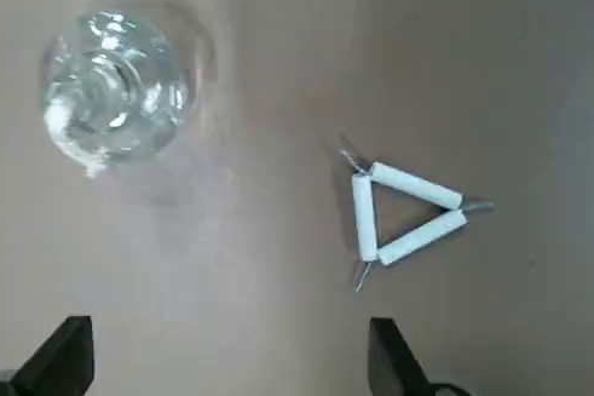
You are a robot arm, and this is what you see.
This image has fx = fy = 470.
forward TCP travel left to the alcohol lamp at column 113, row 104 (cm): 7.6
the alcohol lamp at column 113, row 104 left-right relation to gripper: left
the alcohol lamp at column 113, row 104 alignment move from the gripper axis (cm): left 6.2; up 7.4
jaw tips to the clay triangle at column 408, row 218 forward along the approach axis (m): 0.139
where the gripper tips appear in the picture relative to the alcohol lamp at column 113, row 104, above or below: below
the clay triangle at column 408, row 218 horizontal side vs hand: right
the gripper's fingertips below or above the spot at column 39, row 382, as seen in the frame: above
